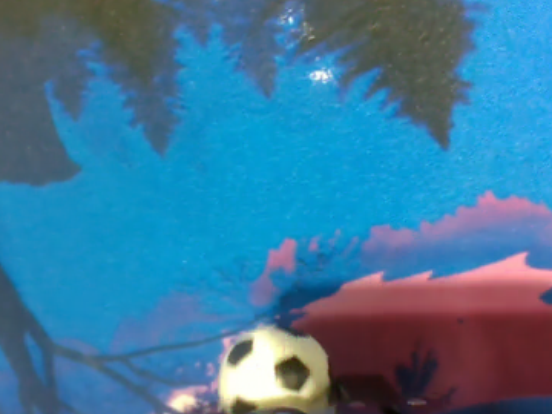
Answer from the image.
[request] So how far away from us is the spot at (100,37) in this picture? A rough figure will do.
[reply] 226 millimetres
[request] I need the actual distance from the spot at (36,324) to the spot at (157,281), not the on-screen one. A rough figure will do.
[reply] 44 millimetres
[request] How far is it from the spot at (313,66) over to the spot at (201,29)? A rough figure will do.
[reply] 38 millimetres
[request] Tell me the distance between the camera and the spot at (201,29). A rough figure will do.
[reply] 225 millimetres
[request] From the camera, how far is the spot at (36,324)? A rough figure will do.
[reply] 230 millimetres
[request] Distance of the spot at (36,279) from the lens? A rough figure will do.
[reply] 229 millimetres
